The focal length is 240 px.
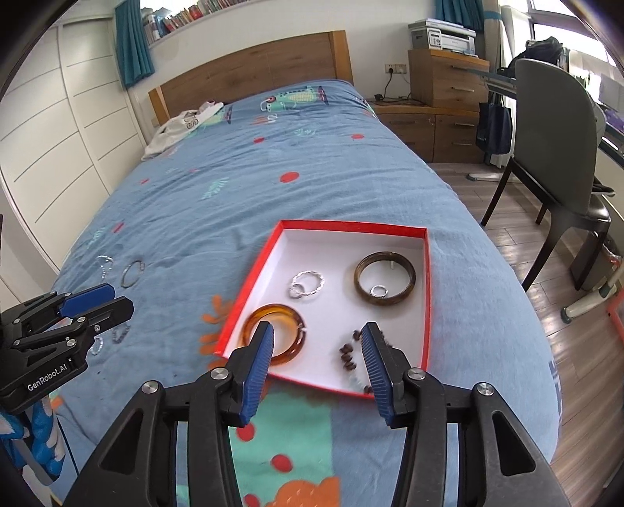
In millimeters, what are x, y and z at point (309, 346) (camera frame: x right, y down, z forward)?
(-9, 86, 246)

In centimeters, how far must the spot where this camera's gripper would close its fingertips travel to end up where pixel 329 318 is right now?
13.7

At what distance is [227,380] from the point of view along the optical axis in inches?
2.73

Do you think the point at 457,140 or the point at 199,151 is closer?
the point at 199,151

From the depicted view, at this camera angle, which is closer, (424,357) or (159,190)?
(424,357)

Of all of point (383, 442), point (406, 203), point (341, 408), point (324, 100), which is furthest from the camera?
point (324, 100)

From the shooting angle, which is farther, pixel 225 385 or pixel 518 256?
pixel 518 256

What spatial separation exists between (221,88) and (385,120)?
118.9cm

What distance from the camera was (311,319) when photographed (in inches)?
10.52

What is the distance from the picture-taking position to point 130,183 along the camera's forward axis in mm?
868

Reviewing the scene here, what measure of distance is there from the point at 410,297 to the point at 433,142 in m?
1.56

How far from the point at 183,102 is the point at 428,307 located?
2.06m

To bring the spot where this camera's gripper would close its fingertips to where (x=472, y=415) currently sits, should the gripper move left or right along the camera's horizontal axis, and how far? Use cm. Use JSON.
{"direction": "right", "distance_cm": 4.9}

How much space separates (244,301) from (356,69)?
1.81 meters

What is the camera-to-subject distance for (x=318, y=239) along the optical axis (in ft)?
1.11

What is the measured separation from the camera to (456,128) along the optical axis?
4.086 ft

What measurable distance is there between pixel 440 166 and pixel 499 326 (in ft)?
5.19

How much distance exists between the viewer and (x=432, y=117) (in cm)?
122.4

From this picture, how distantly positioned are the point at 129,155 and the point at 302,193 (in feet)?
6.33

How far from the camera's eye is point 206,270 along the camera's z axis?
0.34 metres

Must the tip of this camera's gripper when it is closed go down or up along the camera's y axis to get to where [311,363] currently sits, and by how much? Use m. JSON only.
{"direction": "down", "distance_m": 0.063}

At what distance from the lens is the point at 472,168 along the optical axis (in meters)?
1.37

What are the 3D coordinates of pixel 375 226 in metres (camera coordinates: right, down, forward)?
(0.074, -0.051, 0.298)

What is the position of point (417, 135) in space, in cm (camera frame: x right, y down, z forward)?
(66.2, -86.4, 132.9)

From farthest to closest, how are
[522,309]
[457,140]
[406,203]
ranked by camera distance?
[457,140] > [406,203] > [522,309]

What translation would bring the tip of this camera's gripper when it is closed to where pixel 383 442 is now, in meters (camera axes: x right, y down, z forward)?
(0.055, 0.116, 0.032)

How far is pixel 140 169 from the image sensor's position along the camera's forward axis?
1018 mm
